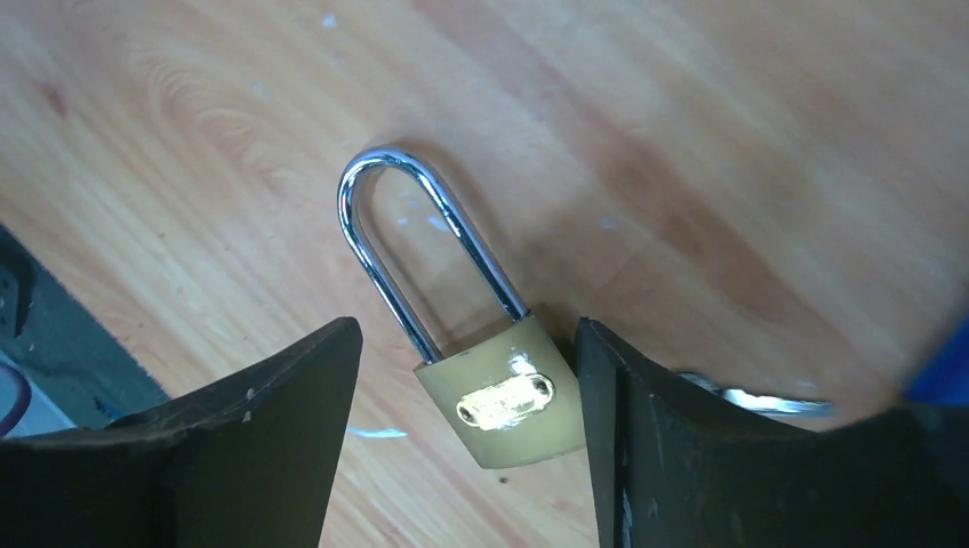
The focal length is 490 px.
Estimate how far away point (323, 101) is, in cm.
16.1
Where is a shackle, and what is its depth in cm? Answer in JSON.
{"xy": [378, 159], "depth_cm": 15.7}
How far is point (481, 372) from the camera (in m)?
0.16
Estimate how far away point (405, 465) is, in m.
0.21
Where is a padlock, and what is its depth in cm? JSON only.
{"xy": [503, 388], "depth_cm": 15.5}
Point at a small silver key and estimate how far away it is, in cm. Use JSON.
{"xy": [806, 411], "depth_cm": 13.4}
